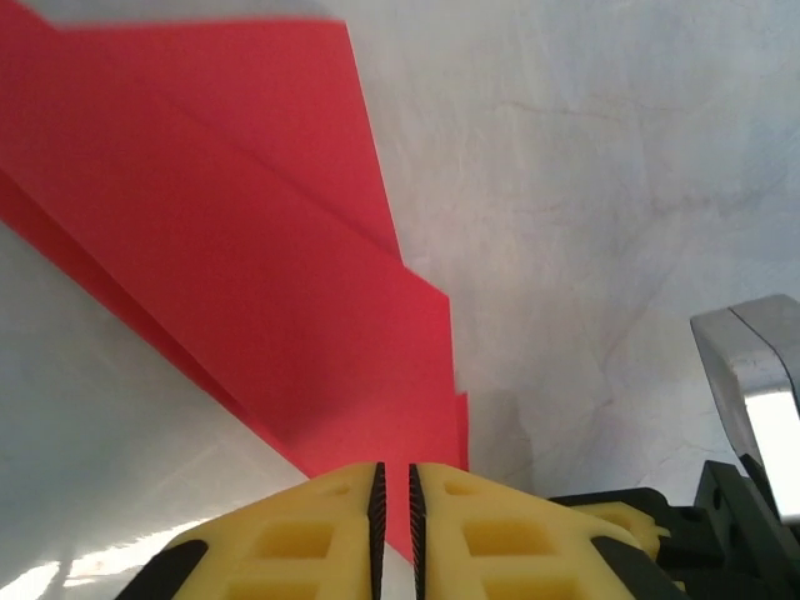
Prompt: Say whether the arm needs to shift left or right to align with the red paper located at (326, 340).
1: left
2: right
Response: 1: left

Prompt: How much more forward travel do the fingers need to be level with the red paper located at (326, 340)?
1: 2.4 in
2: 7.0 in
3: 1.4 in
4: 4.1 in
Response: 3: 1.4 in

Prompt: In this camera frame, is the red paper located at (326, 340) above or below where the gripper is pointing, i.e. should it move up or down?
1: down
2: up
Response: 2: up

